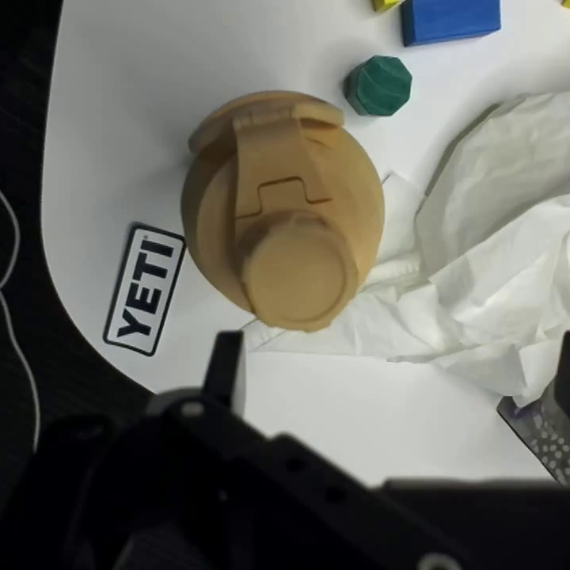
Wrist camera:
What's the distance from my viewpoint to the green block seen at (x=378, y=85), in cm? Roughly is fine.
41 cm, roughly.
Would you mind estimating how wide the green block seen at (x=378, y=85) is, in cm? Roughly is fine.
5 cm
